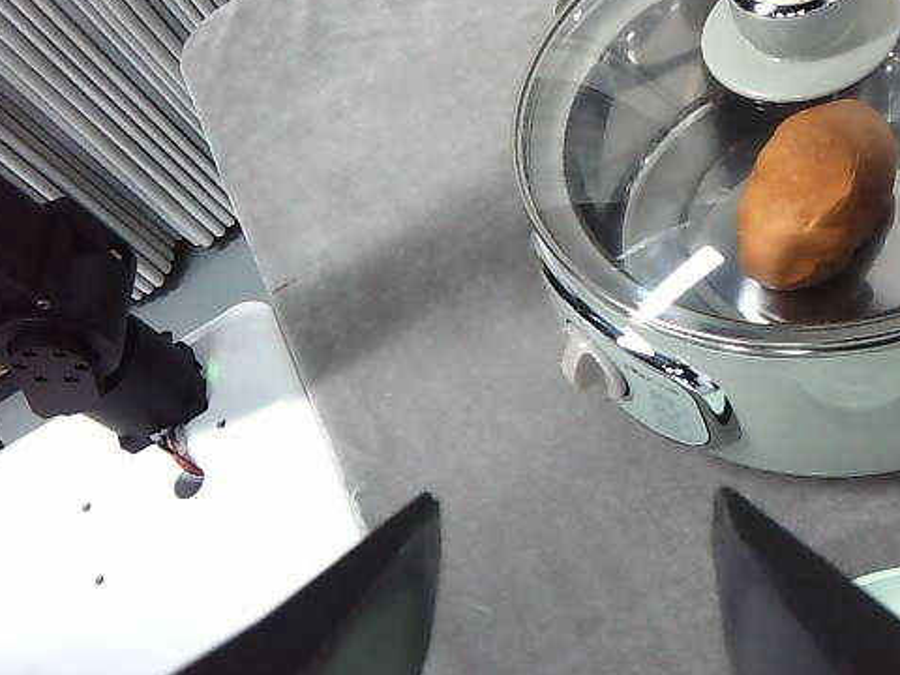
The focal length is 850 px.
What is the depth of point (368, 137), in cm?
60.2
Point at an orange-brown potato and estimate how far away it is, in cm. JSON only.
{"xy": [816, 194], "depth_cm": 35.1}
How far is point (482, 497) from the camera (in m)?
0.438
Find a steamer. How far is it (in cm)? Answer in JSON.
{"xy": [839, 375], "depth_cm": 29.1}
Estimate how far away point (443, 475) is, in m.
0.451
